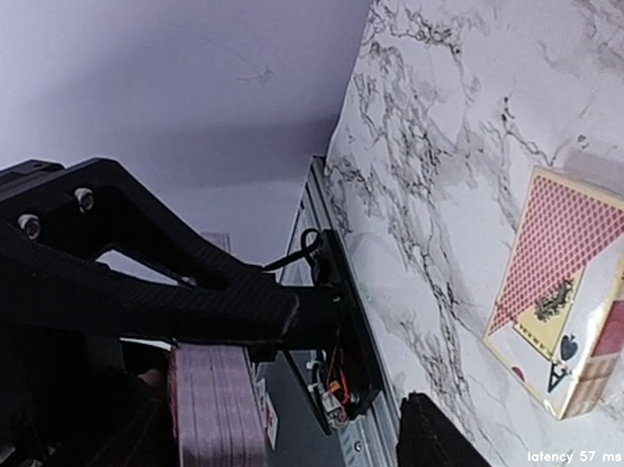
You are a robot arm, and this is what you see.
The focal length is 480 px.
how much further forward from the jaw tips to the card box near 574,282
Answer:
6.4 centimetres.
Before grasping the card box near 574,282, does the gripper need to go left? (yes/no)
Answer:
No.
